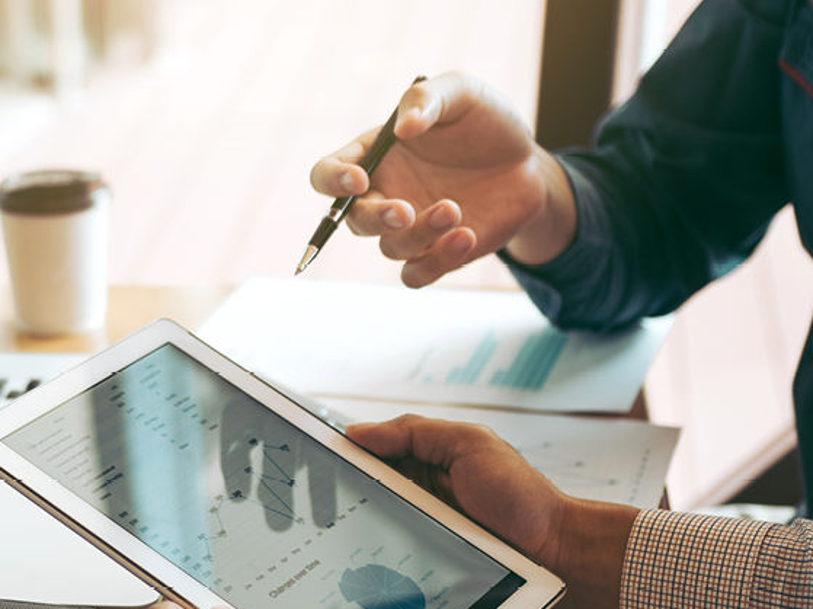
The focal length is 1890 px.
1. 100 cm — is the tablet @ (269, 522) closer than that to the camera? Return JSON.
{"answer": true}
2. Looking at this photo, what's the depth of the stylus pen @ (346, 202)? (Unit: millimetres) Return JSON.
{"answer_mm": 970}
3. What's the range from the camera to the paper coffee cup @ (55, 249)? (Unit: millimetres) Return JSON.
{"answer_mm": 1093}
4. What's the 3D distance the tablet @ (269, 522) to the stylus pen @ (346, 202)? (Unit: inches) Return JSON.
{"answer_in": 8.9}
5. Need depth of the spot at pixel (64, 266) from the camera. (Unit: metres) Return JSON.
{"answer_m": 1.098}
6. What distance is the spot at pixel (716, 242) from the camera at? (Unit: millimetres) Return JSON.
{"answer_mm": 1128}
